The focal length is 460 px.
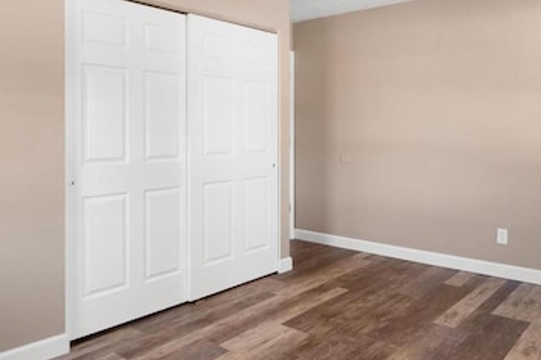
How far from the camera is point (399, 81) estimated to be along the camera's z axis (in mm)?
4476

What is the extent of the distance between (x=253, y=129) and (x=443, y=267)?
219 centimetres

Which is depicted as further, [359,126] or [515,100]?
[359,126]

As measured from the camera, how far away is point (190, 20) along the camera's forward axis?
11.1 ft

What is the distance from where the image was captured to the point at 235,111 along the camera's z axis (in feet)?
12.4

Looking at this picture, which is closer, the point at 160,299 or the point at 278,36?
the point at 160,299

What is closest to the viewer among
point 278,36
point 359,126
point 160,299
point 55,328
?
point 55,328

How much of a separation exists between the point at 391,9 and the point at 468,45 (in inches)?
35.4

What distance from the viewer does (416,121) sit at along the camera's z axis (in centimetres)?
439

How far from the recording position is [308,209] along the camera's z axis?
5.40 m

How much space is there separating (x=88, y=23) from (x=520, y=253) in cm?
377

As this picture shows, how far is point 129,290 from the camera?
3.24 meters

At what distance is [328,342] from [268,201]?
1.55 meters

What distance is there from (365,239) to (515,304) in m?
1.75

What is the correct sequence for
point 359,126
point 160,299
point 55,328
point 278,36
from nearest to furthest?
point 55,328 → point 160,299 → point 278,36 → point 359,126

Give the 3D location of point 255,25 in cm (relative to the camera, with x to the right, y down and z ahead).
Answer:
(-12, -133, 383)

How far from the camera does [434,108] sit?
4.24 metres

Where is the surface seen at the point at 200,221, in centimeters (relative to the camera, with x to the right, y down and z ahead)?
(-53, 30, 362)

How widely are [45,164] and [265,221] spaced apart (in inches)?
76.4

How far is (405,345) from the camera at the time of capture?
9.18 ft

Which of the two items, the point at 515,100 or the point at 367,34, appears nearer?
the point at 515,100

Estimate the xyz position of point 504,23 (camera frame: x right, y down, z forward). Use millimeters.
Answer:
(2039, -1356, 3720)

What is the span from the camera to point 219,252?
3.79 meters
